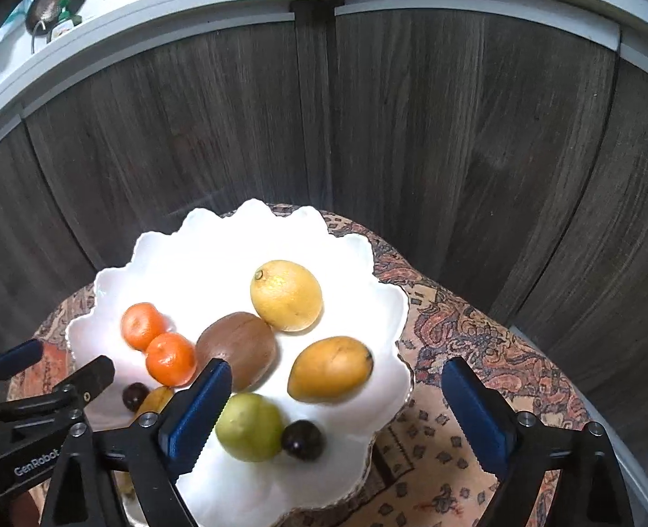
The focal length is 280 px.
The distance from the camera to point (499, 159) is 21.1 cm.
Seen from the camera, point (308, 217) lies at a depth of 25.3 cm.
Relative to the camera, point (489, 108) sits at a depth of 19.2 cm.
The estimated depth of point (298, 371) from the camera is 16.9 cm.
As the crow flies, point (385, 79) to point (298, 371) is 32.4 cm.
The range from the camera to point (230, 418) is 14.5 cm.
